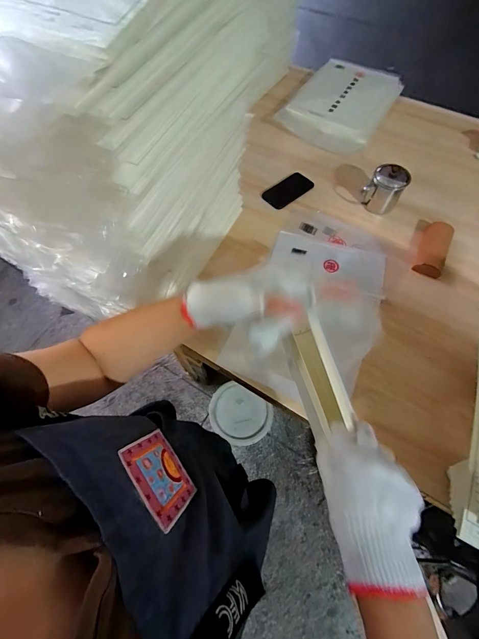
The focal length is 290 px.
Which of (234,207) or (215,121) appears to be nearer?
(215,121)

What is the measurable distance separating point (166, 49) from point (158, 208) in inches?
6.39

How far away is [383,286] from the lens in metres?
0.680

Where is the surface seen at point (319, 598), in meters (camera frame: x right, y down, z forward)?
(0.296, 1.029, 1.059)

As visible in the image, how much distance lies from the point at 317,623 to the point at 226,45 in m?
1.610

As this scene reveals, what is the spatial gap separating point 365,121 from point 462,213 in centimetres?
42.8

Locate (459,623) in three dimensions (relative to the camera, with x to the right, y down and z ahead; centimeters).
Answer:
(78.1, 108.0, 102.1)

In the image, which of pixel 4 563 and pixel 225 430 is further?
pixel 225 430

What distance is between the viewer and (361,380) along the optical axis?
0.600 meters

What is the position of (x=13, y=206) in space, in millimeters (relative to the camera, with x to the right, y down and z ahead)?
(-201, -101, 255)

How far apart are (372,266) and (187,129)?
1.734 ft

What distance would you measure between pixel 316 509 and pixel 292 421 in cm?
34.7

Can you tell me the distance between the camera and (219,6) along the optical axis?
0.290 metres

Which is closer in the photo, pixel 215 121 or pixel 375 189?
pixel 215 121

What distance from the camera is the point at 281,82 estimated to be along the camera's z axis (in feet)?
3.563

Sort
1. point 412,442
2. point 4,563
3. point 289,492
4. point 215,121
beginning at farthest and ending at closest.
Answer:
point 289,492
point 412,442
point 215,121
point 4,563

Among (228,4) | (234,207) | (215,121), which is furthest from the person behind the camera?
(234,207)

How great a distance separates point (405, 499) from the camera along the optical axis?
260mm

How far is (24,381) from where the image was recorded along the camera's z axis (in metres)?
0.259

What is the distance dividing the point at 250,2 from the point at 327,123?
68.2 centimetres

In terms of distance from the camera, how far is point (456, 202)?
2.621 ft

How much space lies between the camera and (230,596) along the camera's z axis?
0.802 ft

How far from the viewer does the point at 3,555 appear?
0.161 metres
